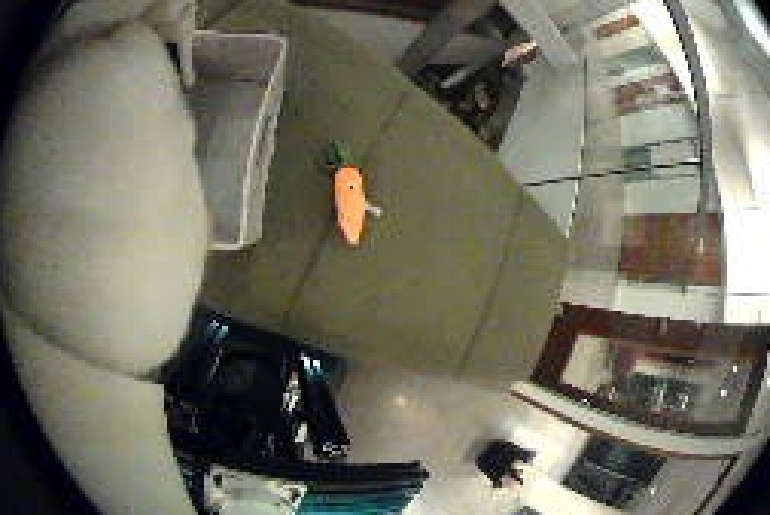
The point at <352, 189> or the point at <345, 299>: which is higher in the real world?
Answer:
the point at <352, 189>
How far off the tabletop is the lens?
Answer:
507 mm
